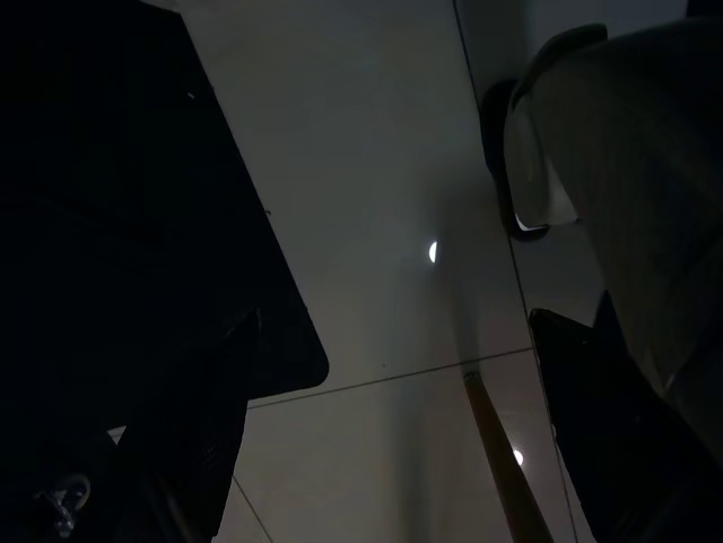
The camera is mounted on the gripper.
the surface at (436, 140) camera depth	575 mm.
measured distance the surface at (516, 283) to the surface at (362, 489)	490 mm.
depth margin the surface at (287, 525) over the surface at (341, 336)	207 mm.
